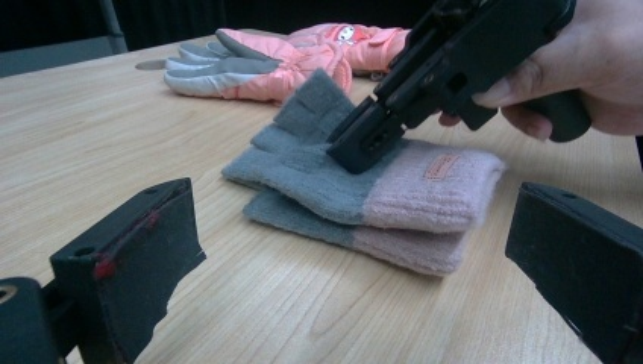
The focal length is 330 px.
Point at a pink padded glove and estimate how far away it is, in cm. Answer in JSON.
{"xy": [260, 67], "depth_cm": 32.0}
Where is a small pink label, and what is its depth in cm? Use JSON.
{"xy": [443, 163], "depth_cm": 16.8}
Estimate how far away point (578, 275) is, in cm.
7.2
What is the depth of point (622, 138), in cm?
29.4
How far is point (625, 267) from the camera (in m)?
0.062
